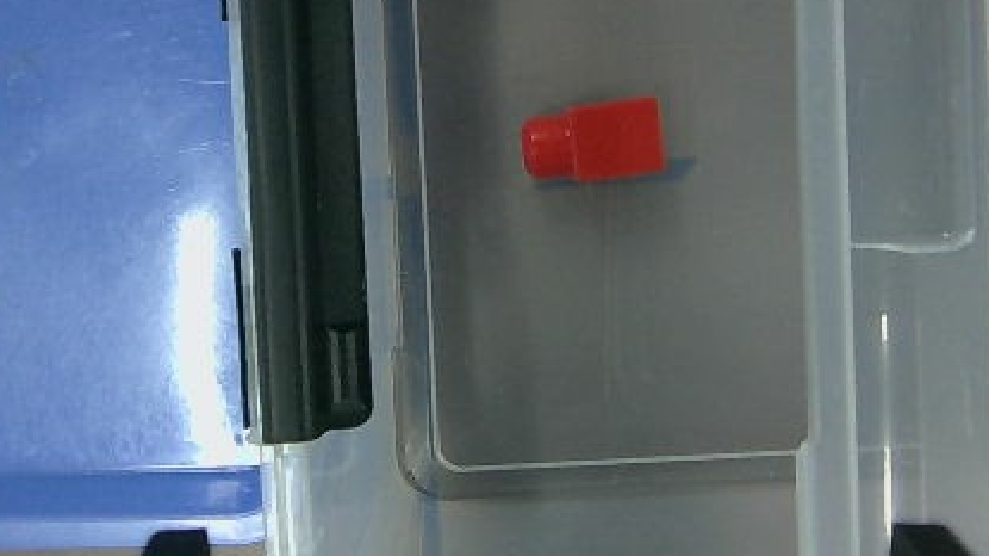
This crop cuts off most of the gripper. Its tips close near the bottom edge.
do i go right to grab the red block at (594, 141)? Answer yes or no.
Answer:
yes
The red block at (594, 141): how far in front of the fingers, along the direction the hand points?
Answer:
0.300 m
